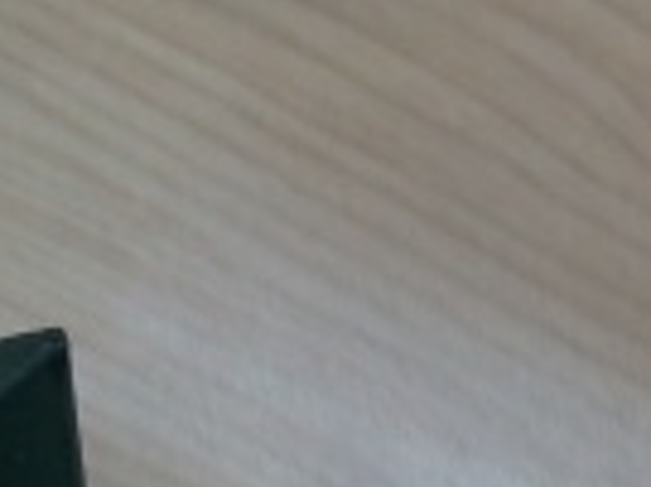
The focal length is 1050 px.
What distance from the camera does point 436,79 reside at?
0.525 ft

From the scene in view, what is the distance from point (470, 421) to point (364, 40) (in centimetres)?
6.7

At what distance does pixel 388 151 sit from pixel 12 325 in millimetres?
56

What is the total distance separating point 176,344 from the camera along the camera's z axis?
138 mm

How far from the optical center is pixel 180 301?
0.141 metres

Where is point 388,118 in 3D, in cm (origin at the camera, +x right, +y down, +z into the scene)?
(1.0, -1.8, 15.6)

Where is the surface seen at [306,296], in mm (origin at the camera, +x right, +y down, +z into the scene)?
(-2, 7, 140)

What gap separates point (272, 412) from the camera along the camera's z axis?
0.131 meters

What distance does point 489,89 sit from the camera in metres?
0.158

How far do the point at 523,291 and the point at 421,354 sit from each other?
0.054 ft

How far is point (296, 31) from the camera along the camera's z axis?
16.8cm

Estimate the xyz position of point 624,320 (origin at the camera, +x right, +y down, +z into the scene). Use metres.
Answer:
(0.039, 0.010, 0.133)

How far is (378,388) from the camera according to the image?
0.131 m

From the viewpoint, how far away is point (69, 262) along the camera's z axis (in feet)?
0.481

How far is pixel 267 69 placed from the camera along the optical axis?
0.538 ft
